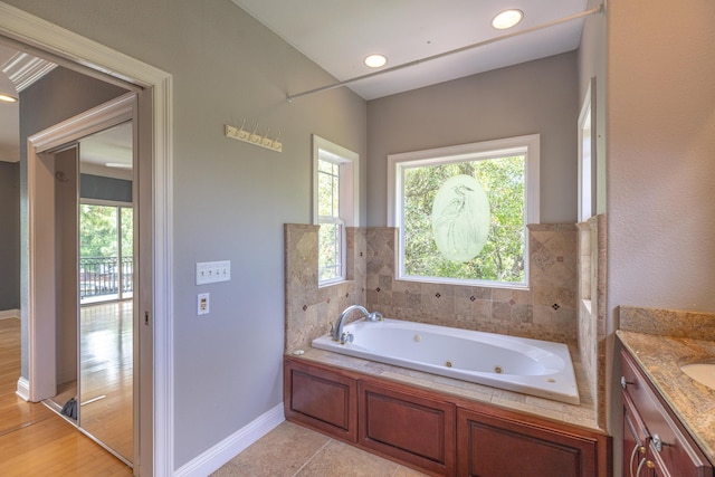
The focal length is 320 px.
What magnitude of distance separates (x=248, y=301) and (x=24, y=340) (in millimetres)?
2180

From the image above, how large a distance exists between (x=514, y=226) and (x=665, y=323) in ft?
5.14

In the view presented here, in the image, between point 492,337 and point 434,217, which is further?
point 434,217

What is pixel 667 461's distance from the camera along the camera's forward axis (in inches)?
33.3

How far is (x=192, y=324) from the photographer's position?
177cm

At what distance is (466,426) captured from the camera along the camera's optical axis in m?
1.73

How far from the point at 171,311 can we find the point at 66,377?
2.16 meters

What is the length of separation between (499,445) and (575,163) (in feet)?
6.74

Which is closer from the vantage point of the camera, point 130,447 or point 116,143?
point 130,447

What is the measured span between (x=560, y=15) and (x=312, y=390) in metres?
2.98

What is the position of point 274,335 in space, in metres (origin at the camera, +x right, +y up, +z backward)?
(-0.60, -0.70, -2.32)

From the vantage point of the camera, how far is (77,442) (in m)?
2.09

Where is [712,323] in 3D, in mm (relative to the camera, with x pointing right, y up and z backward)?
(1384, -331, -1261)

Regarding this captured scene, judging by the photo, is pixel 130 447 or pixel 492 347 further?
pixel 492 347

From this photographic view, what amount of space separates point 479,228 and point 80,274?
341cm

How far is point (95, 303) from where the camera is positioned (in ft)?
9.56

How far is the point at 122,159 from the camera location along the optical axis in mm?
2473

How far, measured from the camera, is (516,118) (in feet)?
8.82

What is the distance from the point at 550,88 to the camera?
2.56m

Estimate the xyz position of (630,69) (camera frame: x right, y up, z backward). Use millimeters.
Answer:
(1165, 720, -1378)

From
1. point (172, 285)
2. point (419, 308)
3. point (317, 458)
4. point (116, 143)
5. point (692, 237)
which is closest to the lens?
point (692, 237)

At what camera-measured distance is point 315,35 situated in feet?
7.56

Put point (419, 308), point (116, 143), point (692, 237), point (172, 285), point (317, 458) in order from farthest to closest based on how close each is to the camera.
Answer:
point (419, 308)
point (116, 143)
point (317, 458)
point (172, 285)
point (692, 237)
